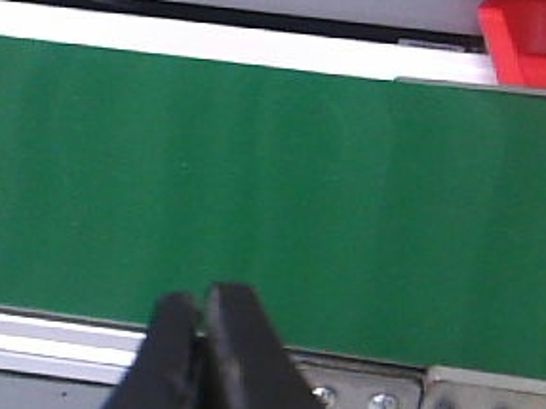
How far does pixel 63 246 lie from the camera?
0.270 metres

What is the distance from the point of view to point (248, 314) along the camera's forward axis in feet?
0.348

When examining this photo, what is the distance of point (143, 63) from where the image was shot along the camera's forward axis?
36.0cm

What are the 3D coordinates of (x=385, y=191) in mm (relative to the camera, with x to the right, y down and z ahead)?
(36, -5, 310)

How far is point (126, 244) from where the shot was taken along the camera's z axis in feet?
0.900

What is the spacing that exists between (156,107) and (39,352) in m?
0.113

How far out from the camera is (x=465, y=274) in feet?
0.921

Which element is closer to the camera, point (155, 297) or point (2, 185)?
point (155, 297)

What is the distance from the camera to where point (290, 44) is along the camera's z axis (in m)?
0.535

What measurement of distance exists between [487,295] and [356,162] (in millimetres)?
69

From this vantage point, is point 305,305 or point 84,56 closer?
point 305,305

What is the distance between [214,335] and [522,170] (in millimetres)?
248

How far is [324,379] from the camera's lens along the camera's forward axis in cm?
25.0

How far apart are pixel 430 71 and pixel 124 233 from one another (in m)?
0.292

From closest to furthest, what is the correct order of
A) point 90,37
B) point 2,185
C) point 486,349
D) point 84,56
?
point 486,349 < point 2,185 < point 84,56 < point 90,37

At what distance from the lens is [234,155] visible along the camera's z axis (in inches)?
12.47

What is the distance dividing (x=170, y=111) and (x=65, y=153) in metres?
0.046

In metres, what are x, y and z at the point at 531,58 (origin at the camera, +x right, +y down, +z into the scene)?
(0.146, -0.084, 0.542)

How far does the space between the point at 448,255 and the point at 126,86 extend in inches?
5.30

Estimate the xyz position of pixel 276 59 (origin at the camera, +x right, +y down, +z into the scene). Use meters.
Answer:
(0.002, -0.081, 0.519)

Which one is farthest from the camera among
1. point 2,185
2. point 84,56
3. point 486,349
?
point 84,56

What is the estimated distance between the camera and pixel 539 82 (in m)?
0.521
